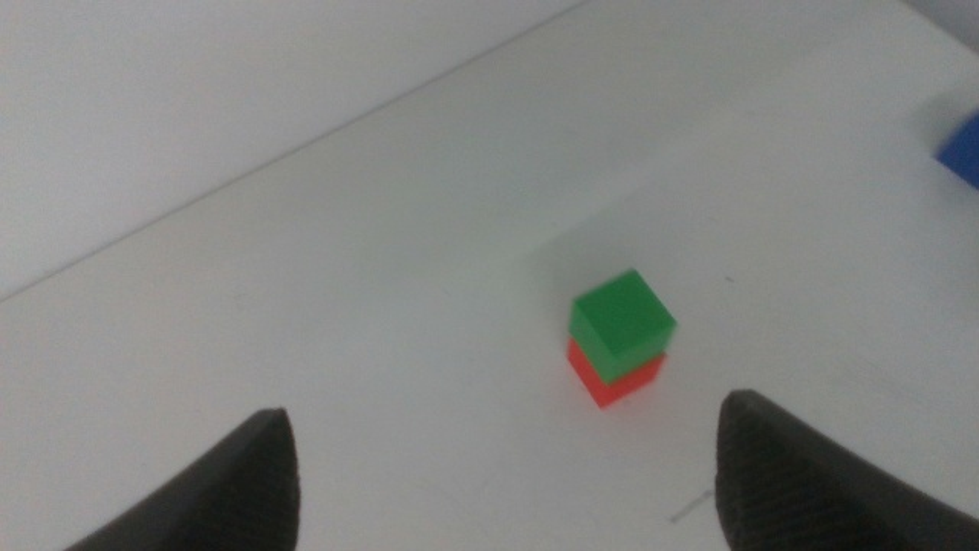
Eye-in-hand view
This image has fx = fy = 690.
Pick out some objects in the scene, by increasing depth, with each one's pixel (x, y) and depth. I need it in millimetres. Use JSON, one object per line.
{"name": "green cube", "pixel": [620, 325], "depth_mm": 439}
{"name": "blue cube", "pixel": [959, 153], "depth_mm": 578}

